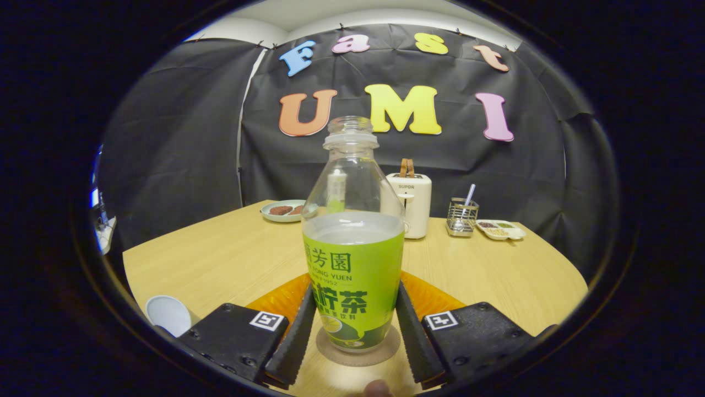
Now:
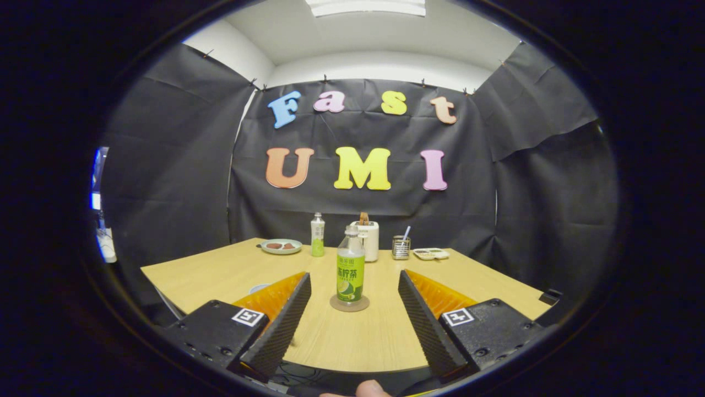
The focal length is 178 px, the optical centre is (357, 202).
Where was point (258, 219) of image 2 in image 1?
[272, 176]
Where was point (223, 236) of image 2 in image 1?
[234, 201]
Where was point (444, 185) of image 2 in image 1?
[509, 136]
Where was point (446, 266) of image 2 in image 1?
[521, 251]
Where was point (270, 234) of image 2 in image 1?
[286, 194]
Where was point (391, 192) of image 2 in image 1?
[442, 138]
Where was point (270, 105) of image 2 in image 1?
[281, 57]
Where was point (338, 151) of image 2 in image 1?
[368, 89]
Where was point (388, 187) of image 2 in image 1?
[438, 131]
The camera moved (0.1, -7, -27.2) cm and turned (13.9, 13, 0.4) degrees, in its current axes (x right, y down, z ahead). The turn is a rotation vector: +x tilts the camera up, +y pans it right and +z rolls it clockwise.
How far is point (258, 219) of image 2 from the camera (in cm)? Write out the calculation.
Match in image 1: (272, 176)
Lens distortion: too large to triangulate
Estimated depth ≈ 102.9 cm
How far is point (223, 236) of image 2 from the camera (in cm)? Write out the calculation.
Match in image 1: (234, 201)
Lens distortion: too large to triangulate
Estimated depth ≈ 95.6 cm
